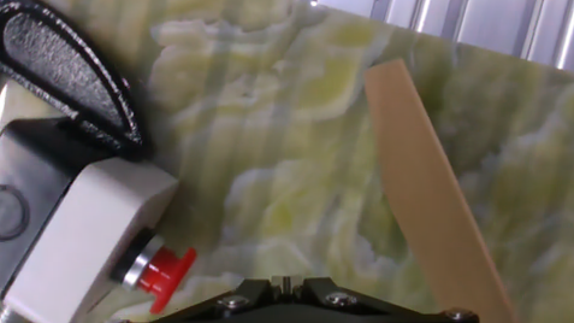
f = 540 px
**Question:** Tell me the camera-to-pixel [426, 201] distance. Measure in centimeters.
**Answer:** 24.9cm

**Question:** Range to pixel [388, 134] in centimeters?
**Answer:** 27.8cm

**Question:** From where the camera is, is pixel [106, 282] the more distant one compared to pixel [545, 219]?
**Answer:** no

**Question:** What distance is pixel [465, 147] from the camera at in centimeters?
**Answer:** 29.9cm

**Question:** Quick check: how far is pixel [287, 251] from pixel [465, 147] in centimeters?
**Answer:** 11.5cm

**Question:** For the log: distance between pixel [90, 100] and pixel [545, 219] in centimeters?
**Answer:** 25.4cm

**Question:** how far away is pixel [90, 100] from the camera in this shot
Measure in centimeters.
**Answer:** 28.1cm

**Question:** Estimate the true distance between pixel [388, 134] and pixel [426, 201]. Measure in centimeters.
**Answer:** 4.5cm

